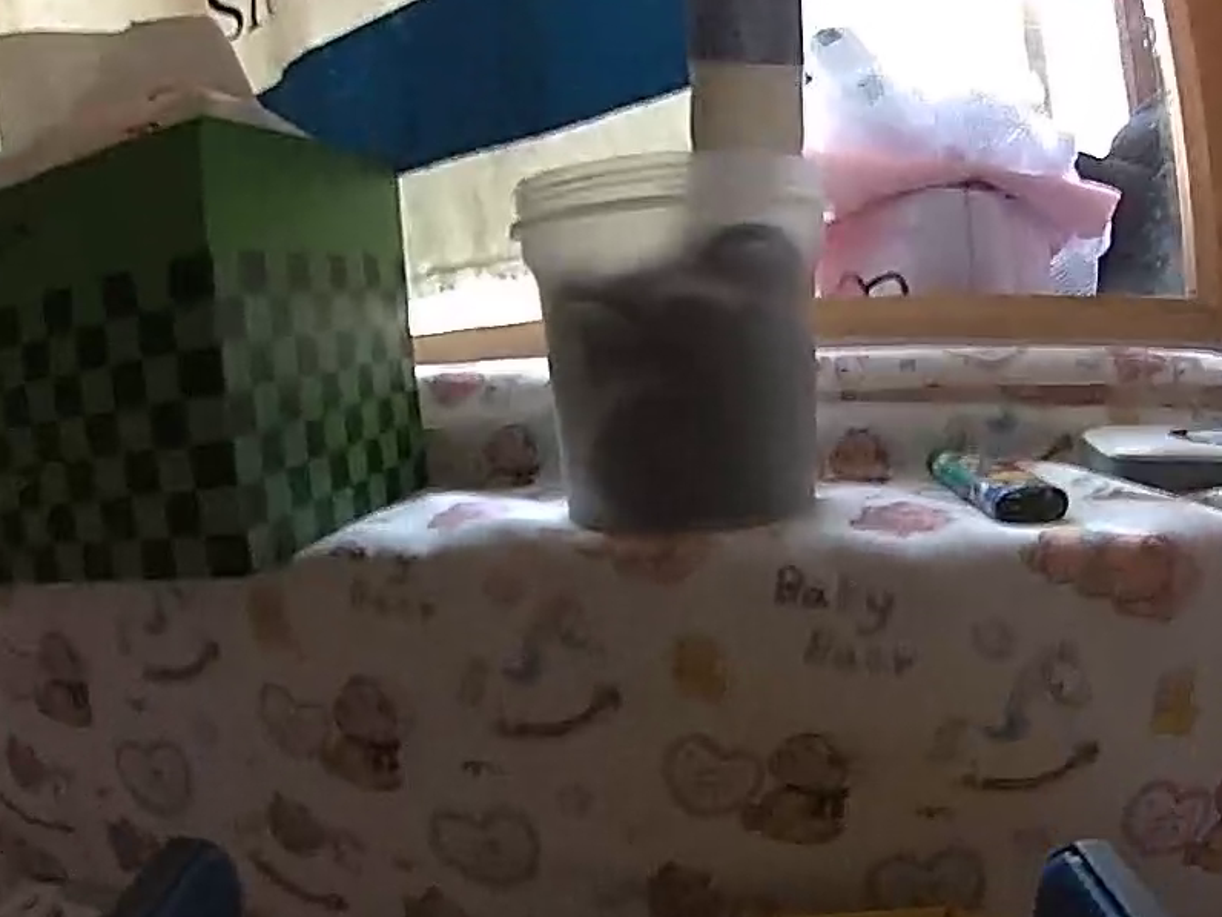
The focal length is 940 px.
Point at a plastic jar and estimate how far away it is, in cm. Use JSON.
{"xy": [668, 268], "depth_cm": 24.5}
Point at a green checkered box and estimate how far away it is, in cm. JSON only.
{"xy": [140, 357], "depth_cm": 23.7}
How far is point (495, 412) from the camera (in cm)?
36.2
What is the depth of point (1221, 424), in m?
0.291
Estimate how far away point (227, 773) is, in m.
0.296
